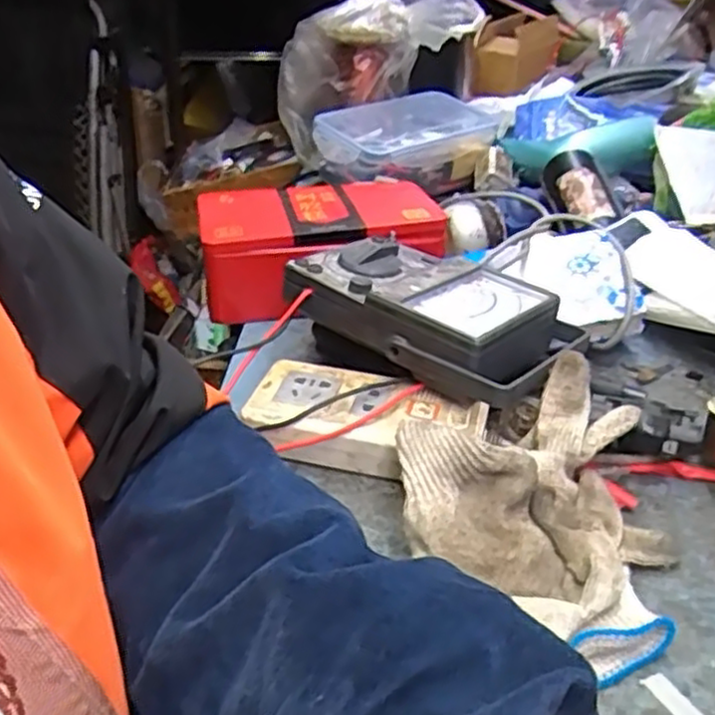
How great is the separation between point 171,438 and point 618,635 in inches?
8.76

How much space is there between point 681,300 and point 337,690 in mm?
450

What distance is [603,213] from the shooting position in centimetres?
68.4

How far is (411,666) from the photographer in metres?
0.236

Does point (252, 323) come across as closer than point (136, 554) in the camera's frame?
No

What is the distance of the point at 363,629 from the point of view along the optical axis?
24.4cm

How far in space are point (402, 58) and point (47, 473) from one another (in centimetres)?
82.5

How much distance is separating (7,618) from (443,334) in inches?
11.91

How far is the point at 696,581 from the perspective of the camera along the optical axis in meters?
0.394

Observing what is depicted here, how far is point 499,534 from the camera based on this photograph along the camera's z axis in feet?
1.247

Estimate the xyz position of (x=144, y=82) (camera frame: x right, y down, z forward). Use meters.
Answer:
(-0.593, -0.768, 2.083)

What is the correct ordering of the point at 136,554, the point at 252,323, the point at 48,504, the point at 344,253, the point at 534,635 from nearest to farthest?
the point at 48,504
the point at 534,635
the point at 136,554
the point at 344,253
the point at 252,323

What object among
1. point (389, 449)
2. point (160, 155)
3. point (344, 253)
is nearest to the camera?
point (389, 449)

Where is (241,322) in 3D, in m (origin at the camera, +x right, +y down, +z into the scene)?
(-0.099, -0.030, 0.641)

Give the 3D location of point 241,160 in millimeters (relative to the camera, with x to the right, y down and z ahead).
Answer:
(-237, -402, 1527)

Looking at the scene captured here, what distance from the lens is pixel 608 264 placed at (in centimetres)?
59.2

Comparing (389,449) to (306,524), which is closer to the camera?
(306,524)

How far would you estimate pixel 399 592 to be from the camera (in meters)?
0.256

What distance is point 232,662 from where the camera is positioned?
0.263 m

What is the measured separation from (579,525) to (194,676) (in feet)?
0.700

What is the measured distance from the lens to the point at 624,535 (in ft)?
1.330

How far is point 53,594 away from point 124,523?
0.083m

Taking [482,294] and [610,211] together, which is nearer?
[482,294]
